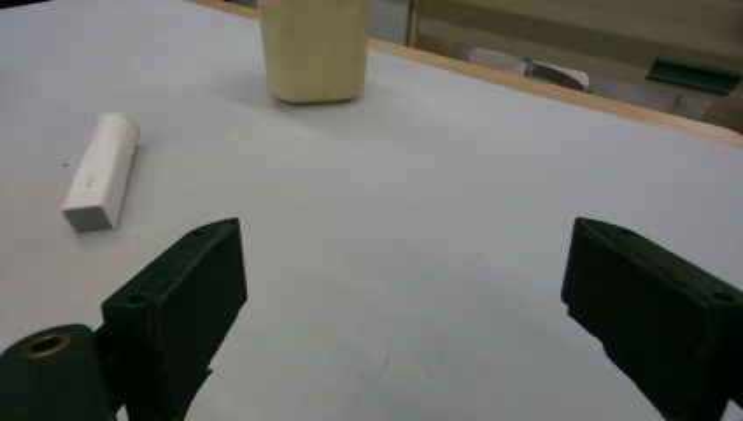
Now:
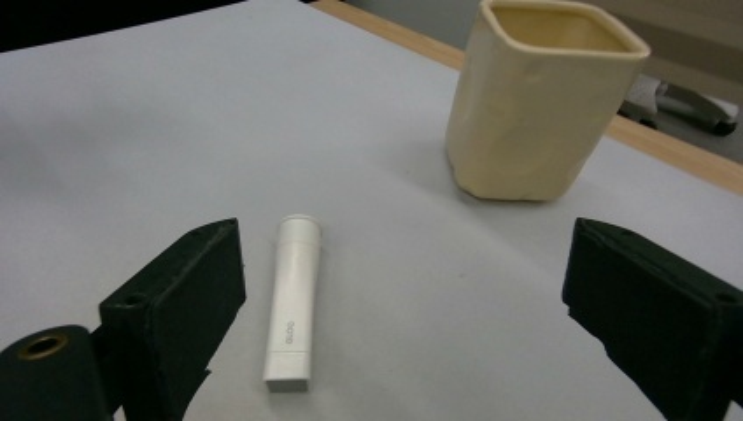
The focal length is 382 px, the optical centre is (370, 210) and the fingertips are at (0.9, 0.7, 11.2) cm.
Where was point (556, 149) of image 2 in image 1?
[331, 44]
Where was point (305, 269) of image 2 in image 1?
[113, 144]
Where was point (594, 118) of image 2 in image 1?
[348, 10]
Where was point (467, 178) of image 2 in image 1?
[275, 85]
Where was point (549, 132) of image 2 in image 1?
[318, 27]
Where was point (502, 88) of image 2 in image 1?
out of view
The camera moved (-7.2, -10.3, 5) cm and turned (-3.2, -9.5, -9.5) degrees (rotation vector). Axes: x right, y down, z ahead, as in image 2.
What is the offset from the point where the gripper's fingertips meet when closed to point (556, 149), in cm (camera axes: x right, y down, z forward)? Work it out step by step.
Match in image 1: (331, 44)
Lens distortion: small
With the camera's turn undone = (331, 44) rotated by (3.2, 9.5, 9.5) degrees = (425, 19)
Parallax in x = 425 - 556 = -131 px
Pixels from centre = 425 - 370 = 55 px
Depth = (focal length * move right - pixels from centre * move ahead) / parallax = (382 * (-7.2) - 55 * 5) / (-131) = (-2750.4 - 275) / (-131) = -3025.4 / (-131) = 23.1 cm
Right of the camera = (x - centre x) * depth / focal length = (556 - 370) * 23.1 / 382 = 11.2 cm
Down from the camera = (y - centre y) * depth / focal length = (149 - 210) * 23.1 / 382 = -3.7 cm
Offset = (right, down, depth) - fingertips = (11.2, -3.7, 23.1) - (0.9, 0.7, 11.2) = (10.3, -4.4, 11.9) cm
Would closing now pinch that exact spot? no
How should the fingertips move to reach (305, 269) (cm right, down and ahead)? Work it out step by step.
Match in image 1: (113, 144)
Lens distortion: small
With the camera's turn undone = (113, 144) rotated by (3.2, 9.5, 9.5) degrees = (208, 95)
Parallax in y = 95 - 269 = -174 px
Pixels from centre = 95 - 210 = -115 px
Depth = (focal length * move down - pixels from centre * move ahead) / parallax = (382 * (-10.3) - (-115) * 5) / (-174) = (-3934.6 - (-575)) / (-174) = -3359.6 / (-174) = 19.3 cm
Right of the camera = (x - centre x) * depth / focal length = (305 - 370) * 19.3 / 382 = -3.3 cm
Down from the camera = (y - centre y) * depth / focal length = (269 - 210) * 19.3 / 382 = 3.0 cm
Offset = (right, down, depth) - fingertips = (-3.3, 3.0, 19.3) - (0.9, 0.7, 11.2) = (-4.2, 2.3, 8.1) cm
Would closing now pinch that exact spot? no
